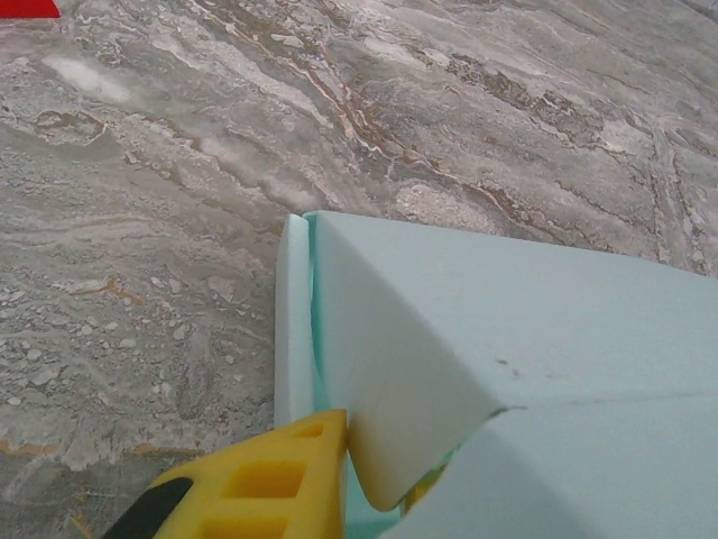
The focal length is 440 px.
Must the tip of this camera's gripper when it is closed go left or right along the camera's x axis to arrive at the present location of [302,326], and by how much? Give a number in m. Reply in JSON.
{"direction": "left", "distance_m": 0.019}

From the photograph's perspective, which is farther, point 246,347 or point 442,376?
point 246,347

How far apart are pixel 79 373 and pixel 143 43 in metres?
0.146

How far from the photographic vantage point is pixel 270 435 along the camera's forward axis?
7.8 centimetres

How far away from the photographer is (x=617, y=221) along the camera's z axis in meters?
0.259

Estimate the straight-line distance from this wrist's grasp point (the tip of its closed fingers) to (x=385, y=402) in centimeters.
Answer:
1.6

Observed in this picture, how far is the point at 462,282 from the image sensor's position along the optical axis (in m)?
0.099

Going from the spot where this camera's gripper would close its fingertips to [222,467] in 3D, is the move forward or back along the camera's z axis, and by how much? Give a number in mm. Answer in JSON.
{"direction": "back", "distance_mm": 26}

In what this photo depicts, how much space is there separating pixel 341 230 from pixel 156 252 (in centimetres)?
7.3

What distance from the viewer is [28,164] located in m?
0.152

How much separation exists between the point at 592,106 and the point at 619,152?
0.133 feet

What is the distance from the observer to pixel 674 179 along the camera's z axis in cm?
30.5

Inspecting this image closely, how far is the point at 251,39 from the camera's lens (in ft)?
0.714

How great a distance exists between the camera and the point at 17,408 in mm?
122

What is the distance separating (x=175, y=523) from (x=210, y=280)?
11.2 centimetres

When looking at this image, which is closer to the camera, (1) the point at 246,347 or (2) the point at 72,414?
(2) the point at 72,414

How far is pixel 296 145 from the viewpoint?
0.650 feet

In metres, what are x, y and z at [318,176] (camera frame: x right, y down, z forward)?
(-0.021, -0.041, 0.195)

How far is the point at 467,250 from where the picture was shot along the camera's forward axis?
0.131 meters

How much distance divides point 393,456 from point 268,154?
0.487 feet

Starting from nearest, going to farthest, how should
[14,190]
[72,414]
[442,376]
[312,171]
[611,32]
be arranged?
[442,376], [72,414], [14,190], [312,171], [611,32]

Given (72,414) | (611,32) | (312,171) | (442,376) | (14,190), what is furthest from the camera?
(611,32)

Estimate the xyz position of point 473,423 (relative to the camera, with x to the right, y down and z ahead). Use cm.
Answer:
(1.5, 2.0, 5.8)

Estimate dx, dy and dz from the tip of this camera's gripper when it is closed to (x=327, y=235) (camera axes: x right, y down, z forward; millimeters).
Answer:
(-12, -45, 38)

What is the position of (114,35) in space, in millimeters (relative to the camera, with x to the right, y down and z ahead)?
(-109, -102, 189)

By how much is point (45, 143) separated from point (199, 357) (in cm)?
9.7

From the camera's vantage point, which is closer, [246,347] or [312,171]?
[246,347]
